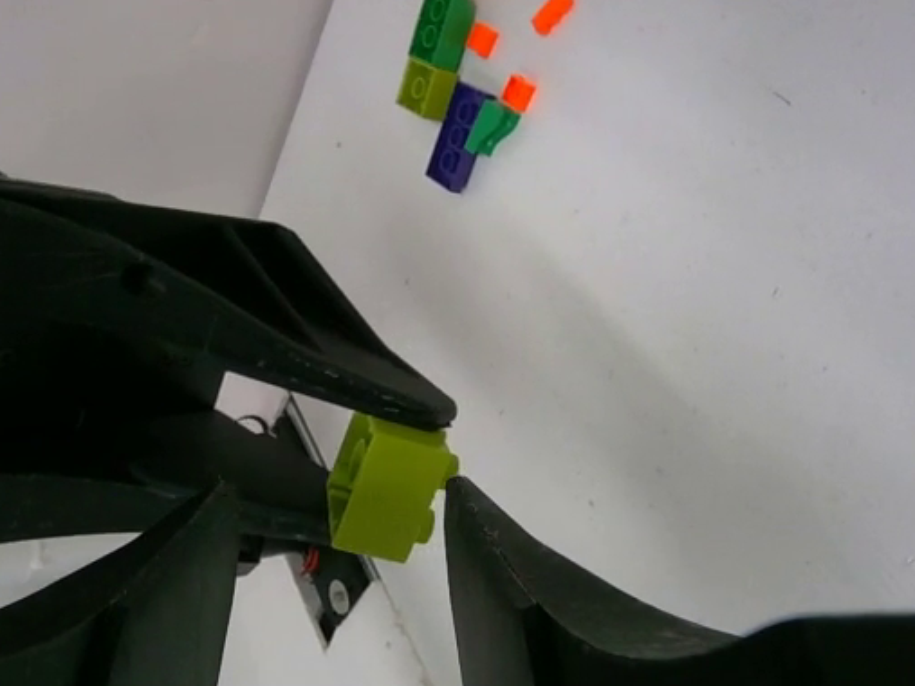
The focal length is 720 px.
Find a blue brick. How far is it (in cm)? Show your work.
Position in the image: (448, 165)
Edge pixels: (444, 187), (476, 89)
Apparent size = √((476 − 444)² + (187 − 89)²) = 103 px
True size ≈ 6.3 cm
Distance = focal length × true size ÷ apparent size = 720 × 6.3 ÷ 103 = 44.0 cm
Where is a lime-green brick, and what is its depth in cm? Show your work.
Position in the image: (392, 468)
Edge pixels: (375, 557), (403, 427)
Apparent size = √((403 − 375)² + (557 − 427)²) = 133 px
True size ≈ 3.3 cm
Distance = focal length × true size ÷ apparent size = 720 × 3.3 ÷ 133 = 17.9 cm
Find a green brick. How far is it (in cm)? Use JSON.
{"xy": [444, 24], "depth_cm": 44.5}
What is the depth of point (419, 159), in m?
0.51
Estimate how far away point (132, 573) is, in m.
0.09
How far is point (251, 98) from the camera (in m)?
0.65
